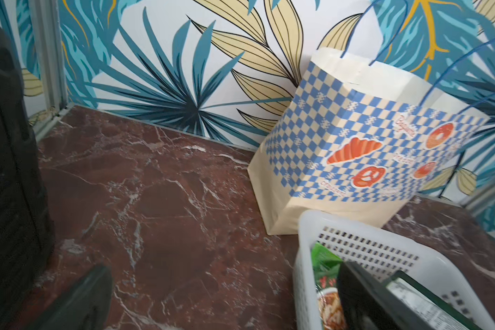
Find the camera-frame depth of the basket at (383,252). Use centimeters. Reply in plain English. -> Seen from the camera, the basket at (383,252) lies at a depth of 37.2 cm.
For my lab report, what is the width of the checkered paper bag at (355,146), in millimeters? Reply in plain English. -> For the checkered paper bag at (355,146), the width is 400 mm.
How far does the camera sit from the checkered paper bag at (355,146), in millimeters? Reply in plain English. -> The camera sees the checkered paper bag at (355,146) at a depth of 321 mm.
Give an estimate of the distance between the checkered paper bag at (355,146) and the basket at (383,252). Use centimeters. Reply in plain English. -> The vector from the checkered paper bag at (355,146) to the basket at (383,252) has a length of 18.1 cm.
